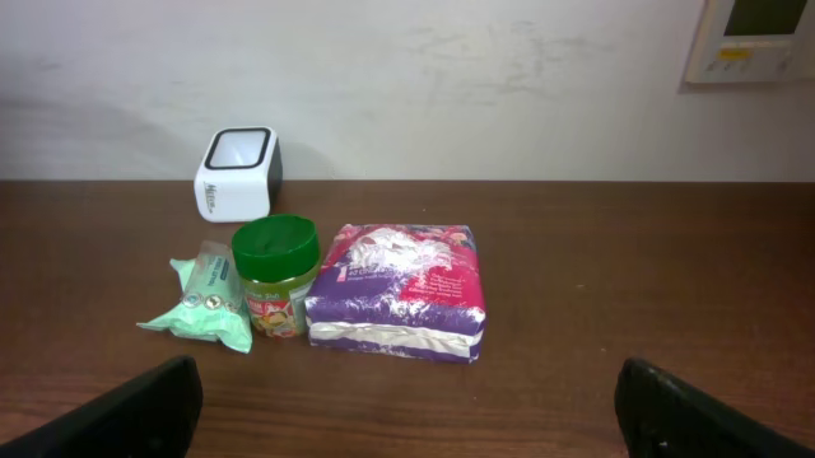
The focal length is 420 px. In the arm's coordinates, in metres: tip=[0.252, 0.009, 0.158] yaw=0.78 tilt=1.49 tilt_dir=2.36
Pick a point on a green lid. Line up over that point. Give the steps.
Green lid: at (275, 247)
Going straight down, the gripper lands: below the picture
Gap right in the picture ≈ -0.099 m
Gap up in the picture ≈ 0.195 m
Picture right, in the arm's axes = (cos(yaw), sin(yaw)) = (cos(0.78), sin(0.78)) = (0.711, 0.703)
Picture up, in the arm's axes = (-sin(yaw), cos(yaw)) = (-0.703, 0.711)
Move = gap right × picture right + gap up × picture up = -0.099 × (0.711, 0.703) + 0.195 × (-0.703, 0.711) = (-0.207, 0.069) m
Target = tip + move = (0.252, 0.009) + (-0.207, 0.069) = (0.045, 0.078) m
Distance to move = √((-0.207)² + 0.069²) = 0.218 m
Lined up before the move (within 0.02 m)? 0.218 ≥ 0.02, so no
